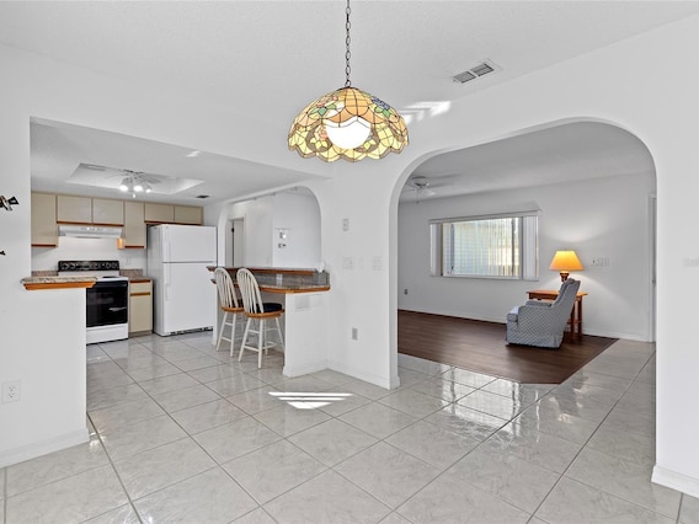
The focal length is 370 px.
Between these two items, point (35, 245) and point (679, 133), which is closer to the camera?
point (679, 133)

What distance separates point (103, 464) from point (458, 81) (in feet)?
10.8

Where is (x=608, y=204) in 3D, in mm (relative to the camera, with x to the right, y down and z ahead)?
(3881, -858, 5770)

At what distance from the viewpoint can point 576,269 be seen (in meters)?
5.84

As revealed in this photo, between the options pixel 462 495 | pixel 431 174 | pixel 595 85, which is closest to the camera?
pixel 462 495

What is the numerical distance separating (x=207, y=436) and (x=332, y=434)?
83 centimetres

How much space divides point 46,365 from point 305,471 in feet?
5.55

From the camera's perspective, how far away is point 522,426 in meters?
2.69

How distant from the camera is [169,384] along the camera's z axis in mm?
3407

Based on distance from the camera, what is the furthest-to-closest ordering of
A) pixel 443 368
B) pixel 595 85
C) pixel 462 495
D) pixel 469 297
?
pixel 469 297 → pixel 443 368 → pixel 595 85 → pixel 462 495

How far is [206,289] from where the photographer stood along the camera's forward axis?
582 cm

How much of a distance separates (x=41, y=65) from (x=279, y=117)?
1632 mm

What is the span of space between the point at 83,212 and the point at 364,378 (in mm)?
4590

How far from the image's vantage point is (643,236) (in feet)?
18.0

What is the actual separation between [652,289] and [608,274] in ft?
1.79

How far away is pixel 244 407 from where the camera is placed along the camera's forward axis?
2906 millimetres

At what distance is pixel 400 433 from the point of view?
8.29 feet

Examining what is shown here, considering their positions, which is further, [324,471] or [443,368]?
[443,368]

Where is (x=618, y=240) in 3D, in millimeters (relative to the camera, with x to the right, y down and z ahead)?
(3973, -317, 5696)

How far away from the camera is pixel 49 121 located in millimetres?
2248

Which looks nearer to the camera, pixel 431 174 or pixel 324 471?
pixel 324 471

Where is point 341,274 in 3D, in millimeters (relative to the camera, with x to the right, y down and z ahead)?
(-92, 138, 3914)

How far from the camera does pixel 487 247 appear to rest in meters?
7.19
